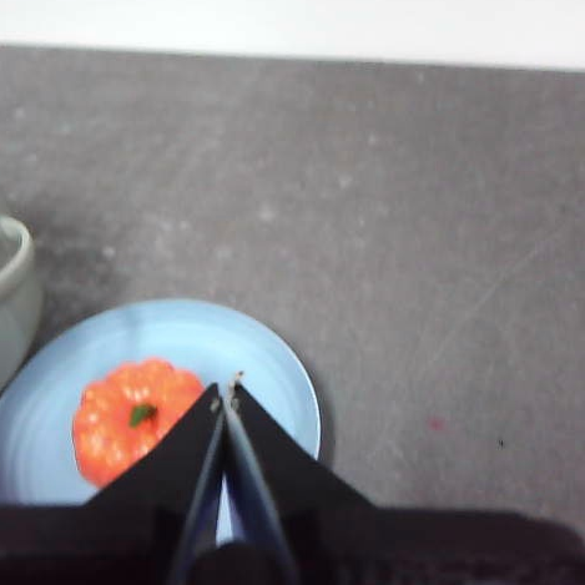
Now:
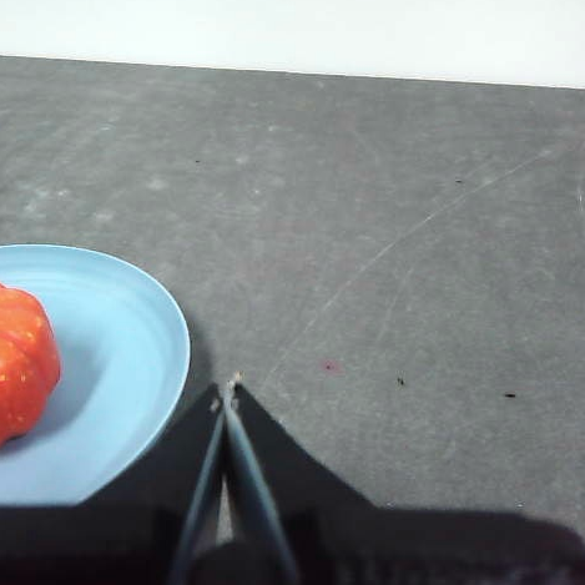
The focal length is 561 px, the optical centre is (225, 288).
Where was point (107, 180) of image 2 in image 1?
[222, 209]
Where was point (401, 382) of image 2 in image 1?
[501, 443]
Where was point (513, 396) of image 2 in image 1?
out of view
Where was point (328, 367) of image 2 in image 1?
[436, 426]
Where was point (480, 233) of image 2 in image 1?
[582, 276]
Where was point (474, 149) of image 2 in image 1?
[580, 165]
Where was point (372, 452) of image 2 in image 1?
hidden
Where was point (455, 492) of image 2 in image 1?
hidden
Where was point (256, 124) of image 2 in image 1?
[356, 134]
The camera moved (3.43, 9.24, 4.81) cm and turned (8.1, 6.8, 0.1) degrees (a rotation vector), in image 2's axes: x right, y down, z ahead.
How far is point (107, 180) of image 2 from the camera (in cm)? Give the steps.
In image 1: (222, 209)
Lens distortion: small
Without the rotation = (222, 209) rotated by (-8.1, -6.8, -0.1) degrees = (155, 289)
Shift in y = 289 − 180 = 109 px
Pixels from centre = 289 − 288 = 1 px
Depth = (focal length × move down − pixels from centre × move ahead) / shift = (561 × 9.24 − 1 × 4.81) / 109 = (5183.64 − 4.81) / 109 = 5178.83 / 109 = 47.5 cm
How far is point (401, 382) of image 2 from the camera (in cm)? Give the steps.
In image 1: (501, 443)
Lens distortion: small
Without the rotation = (501, 443) rotated by (-8.1, -6.8, -0.1) degrees = (434, 522)
Shift in y = 522 − 382 = 140 px
Pixels from centre = 522 − 288 = 234 px
Depth = (focal length × move down − pixels from centre × move ahead) / shift = (561 × 9.24 − 234 × 4.81) / 140 = (5183.64 − 1125.54) / 140 = 4058.1 / 140 = 29.0 cm
